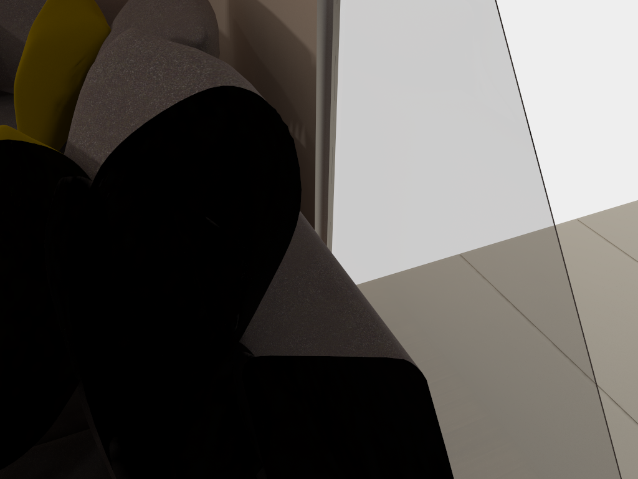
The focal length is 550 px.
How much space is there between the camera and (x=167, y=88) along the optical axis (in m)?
0.90

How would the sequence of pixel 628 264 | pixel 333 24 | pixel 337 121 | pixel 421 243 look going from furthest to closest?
pixel 628 264 > pixel 337 121 > pixel 333 24 > pixel 421 243

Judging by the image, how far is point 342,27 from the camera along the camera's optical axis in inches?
53.2

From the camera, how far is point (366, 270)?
1.57 m

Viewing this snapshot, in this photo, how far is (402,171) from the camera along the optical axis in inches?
49.5

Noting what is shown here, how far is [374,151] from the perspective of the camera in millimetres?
1356

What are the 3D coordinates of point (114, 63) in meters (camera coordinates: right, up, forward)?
(-0.37, 0.32, 1.00)

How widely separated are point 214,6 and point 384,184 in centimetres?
134

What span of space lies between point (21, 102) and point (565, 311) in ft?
5.16

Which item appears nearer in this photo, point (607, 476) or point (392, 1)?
point (607, 476)

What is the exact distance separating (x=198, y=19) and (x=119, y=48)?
29 centimetres

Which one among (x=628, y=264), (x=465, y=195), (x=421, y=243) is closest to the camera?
(x=465, y=195)

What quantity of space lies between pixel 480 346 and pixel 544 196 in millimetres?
394

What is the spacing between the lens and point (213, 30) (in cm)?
129

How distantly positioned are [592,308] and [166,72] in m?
1.78

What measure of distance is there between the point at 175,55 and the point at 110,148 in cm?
21

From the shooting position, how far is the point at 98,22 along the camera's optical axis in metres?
1.51

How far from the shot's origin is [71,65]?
155cm

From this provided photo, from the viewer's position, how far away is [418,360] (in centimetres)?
141

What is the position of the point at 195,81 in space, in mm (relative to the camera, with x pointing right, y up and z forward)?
(-199, 254, 888)

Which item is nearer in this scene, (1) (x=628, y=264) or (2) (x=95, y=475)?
(2) (x=95, y=475)

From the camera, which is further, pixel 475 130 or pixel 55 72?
pixel 55 72

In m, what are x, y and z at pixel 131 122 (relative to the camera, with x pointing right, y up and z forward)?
(-0.30, 0.19, 0.88)
